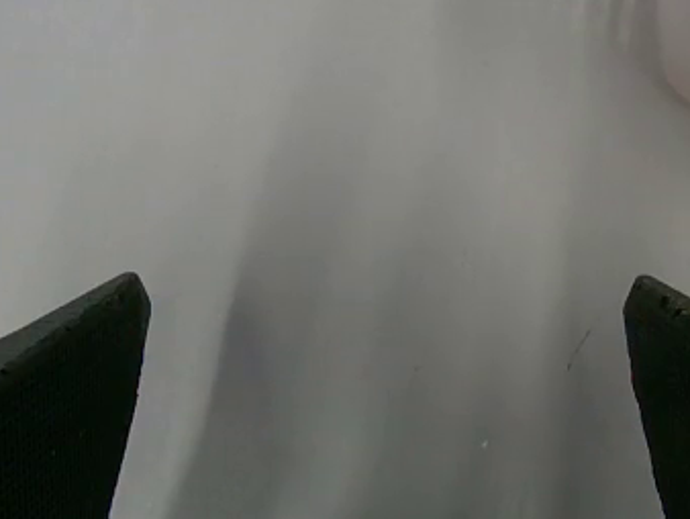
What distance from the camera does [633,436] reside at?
0.172 metres

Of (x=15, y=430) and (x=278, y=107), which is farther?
(x=278, y=107)

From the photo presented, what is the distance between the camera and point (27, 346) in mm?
105

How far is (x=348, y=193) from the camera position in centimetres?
19.8

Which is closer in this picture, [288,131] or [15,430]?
[15,430]

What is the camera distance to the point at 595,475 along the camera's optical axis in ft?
0.560

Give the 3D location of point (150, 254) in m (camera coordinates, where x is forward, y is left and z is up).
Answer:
(0.198, 0.047, 0.001)

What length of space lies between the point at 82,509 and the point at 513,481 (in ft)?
0.310

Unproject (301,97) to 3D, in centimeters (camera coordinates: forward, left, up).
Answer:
(20.8, 1.1, 4.2)

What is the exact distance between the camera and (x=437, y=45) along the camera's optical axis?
0.209 metres

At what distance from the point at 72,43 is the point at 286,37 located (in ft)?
0.194

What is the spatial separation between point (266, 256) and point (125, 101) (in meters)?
0.059

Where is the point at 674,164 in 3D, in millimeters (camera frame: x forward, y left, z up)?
(192, -81, 23)

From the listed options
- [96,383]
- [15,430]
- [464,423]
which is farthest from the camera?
[464,423]

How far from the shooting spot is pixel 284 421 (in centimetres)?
18.1

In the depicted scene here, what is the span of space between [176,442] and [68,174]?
0.075 metres

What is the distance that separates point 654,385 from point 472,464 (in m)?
0.060

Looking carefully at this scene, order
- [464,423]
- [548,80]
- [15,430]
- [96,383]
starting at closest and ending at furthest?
[15,430] < [96,383] < [464,423] < [548,80]

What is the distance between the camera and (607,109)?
0.651 feet

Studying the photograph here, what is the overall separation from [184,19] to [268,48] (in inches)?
1.01

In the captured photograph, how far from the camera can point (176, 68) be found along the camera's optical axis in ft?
0.705

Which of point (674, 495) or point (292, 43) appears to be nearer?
point (674, 495)

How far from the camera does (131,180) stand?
0.205m
